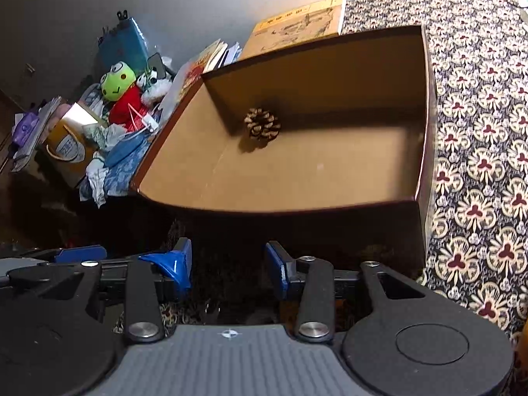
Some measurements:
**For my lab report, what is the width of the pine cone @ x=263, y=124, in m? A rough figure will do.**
about 0.05 m

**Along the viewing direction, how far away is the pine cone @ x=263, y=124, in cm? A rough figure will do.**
about 40 cm

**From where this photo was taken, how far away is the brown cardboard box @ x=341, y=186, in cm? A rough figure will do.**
about 30 cm

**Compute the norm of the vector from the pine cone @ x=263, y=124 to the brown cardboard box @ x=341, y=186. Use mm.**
about 147 mm

